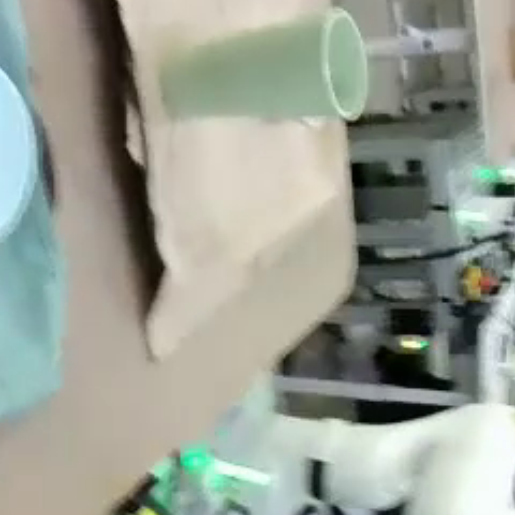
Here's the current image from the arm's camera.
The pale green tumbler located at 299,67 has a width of 7.4 centimetres.
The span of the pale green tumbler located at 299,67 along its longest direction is 17.4 centimetres.
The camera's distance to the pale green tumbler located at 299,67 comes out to 57.3 centimetres.
